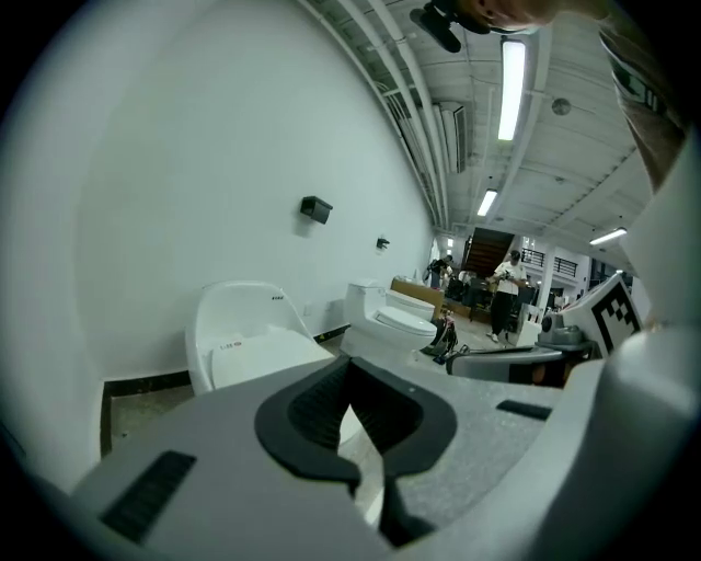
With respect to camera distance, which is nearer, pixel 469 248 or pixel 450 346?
pixel 450 346

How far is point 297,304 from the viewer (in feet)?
3.622

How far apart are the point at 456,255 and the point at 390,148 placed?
499.1 cm

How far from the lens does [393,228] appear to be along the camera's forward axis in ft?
7.313

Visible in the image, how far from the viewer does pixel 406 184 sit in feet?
7.664

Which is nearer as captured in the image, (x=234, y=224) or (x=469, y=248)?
(x=234, y=224)

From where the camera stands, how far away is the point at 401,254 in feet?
8.973

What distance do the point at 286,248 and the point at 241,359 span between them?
2.292 ft

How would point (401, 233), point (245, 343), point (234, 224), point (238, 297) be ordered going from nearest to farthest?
point (245, 343), point (238, 297), point (234, 224), point (401, 233)

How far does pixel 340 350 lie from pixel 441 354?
104.6cm

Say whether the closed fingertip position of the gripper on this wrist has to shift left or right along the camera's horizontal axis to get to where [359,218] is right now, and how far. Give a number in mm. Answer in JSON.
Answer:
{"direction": "right", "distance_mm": 79}

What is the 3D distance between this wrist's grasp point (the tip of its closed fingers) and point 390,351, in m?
1.222

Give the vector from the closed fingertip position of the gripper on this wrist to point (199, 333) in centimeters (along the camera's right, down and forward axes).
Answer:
(-42.6, 10.1, 24.3)

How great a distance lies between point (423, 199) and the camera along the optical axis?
11.078 feet

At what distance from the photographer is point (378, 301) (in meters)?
1.398

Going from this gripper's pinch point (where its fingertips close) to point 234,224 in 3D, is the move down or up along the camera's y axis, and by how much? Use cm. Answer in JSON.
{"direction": "up", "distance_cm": 30.8}

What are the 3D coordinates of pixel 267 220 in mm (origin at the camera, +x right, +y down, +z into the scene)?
(-438, -306, 799)

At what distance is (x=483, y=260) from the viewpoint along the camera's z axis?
4669 mm

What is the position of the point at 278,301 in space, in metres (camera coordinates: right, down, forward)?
(-0.287, 0.094, 0.628)

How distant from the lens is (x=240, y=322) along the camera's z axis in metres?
0.498

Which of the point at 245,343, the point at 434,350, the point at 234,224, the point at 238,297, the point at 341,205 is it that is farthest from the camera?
the point at 434,350

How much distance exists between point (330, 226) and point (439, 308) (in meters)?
1.986

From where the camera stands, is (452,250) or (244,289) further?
(452,250)

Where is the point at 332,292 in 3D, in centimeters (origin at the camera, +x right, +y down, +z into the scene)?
(-15.4, 11.7, 140.1)

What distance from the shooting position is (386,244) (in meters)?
1.997

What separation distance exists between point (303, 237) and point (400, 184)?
6.014 feet

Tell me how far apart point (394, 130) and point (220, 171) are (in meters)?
2.191
